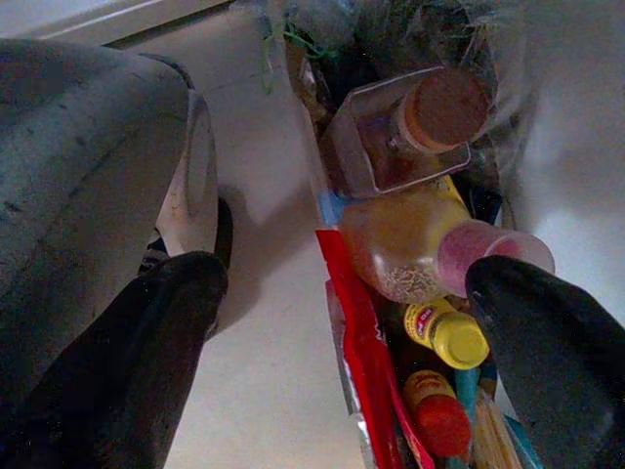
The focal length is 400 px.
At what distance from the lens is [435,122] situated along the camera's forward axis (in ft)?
0.58

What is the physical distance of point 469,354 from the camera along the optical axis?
0.26 m

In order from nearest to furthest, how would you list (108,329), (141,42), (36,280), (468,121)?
1. (108,329)
2. (36,280)
3. (468,121)
4. (141,42)

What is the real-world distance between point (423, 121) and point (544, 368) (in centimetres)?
12.9

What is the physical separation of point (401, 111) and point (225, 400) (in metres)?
0.57

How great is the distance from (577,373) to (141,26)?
607 mm

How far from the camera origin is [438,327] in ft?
0.87

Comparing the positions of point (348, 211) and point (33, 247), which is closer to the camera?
point (33, 247)

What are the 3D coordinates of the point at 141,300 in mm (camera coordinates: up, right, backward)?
(-13, -31, -71)

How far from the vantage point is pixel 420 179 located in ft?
0.74

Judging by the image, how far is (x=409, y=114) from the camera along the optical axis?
18.0 cm

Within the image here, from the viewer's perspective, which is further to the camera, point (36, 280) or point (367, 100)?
point (367, 100)

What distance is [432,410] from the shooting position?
25.6cm

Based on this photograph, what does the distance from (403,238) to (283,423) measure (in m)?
0.49

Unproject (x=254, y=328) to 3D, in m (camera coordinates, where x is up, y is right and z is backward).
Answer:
(-0.153, -0.090, -0.613)

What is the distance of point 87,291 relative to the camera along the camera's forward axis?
9.6cm

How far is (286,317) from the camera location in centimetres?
61.9

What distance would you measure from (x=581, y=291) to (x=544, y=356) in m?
0.01

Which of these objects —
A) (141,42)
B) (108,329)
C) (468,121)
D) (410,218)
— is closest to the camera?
(108,329)

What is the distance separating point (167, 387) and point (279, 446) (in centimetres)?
63.7

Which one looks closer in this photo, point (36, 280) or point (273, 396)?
point (36, 280)

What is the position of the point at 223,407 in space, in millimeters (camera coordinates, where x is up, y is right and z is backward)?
(-277, -139, -615)

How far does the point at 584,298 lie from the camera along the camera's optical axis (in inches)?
2.85
